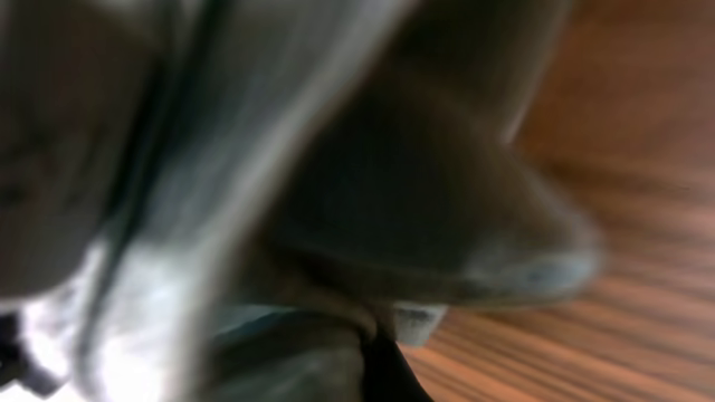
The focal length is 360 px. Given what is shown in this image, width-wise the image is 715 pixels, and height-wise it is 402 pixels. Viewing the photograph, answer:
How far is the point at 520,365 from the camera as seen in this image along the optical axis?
94 millimetres

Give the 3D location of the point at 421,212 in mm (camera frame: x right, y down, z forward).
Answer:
(12, 2, 62)

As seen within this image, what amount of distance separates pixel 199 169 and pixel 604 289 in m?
0.08

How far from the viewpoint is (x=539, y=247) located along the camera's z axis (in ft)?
0.20

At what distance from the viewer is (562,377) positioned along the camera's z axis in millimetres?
89

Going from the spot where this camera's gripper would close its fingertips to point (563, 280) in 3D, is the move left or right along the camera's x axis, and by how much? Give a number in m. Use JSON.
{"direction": "right", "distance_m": 0.039}

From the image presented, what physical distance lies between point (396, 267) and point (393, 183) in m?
0.02

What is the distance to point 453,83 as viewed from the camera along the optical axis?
2.10 inches

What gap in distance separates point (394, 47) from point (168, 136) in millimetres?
40

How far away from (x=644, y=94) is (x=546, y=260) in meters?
0.03

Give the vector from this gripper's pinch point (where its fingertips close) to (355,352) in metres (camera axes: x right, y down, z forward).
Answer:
(0.001, -0.005, -0.023)

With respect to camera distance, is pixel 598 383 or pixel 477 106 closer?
pixel 477 106

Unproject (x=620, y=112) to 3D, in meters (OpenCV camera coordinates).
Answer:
(0.035, -0.012, 0.047)

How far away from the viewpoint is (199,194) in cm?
6.4

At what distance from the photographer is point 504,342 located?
9.2cm

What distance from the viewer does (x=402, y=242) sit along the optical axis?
0.214 feet

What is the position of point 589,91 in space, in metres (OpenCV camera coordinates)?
(0.031, -0.014, 0.047)

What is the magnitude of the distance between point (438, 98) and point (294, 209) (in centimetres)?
3.1

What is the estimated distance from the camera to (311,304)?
74 millimetres

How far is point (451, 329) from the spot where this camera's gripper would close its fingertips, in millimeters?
28

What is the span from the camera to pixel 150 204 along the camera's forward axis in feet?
0.22

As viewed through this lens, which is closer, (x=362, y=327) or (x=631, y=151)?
(x=631, y=151)

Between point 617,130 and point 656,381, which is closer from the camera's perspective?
point 617,130
